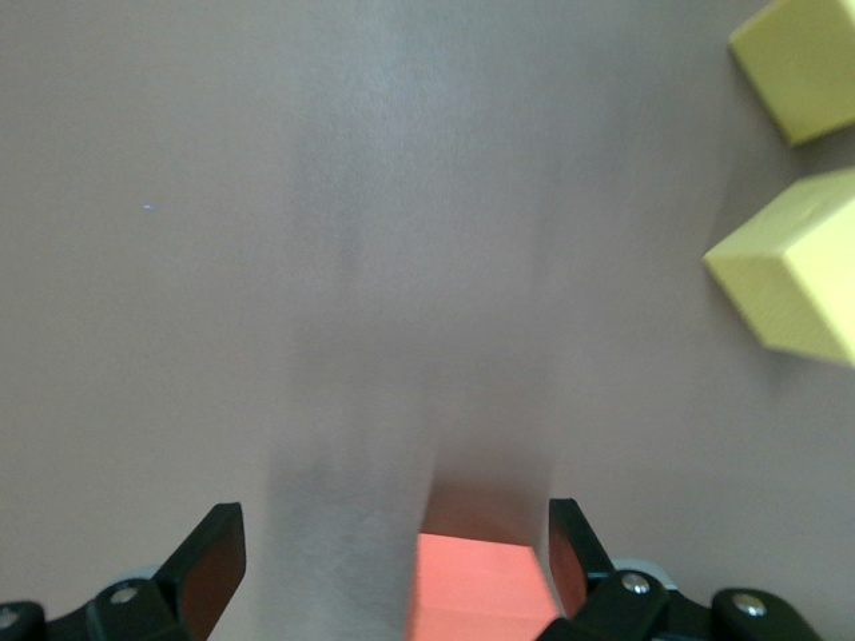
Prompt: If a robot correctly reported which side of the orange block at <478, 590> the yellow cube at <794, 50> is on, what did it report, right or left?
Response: right

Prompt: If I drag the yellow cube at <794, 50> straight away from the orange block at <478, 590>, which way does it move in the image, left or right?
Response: right

